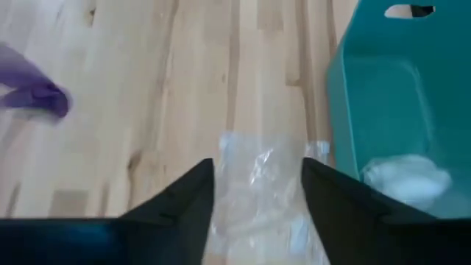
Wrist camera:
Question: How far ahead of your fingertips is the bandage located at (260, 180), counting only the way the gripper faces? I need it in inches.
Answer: Around 7.1 in forward.

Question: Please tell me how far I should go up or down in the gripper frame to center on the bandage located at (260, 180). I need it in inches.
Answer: Go 4.7 in down.

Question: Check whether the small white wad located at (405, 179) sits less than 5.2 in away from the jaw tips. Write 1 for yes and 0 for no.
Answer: 0

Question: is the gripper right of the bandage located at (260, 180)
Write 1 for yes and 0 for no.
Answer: 0

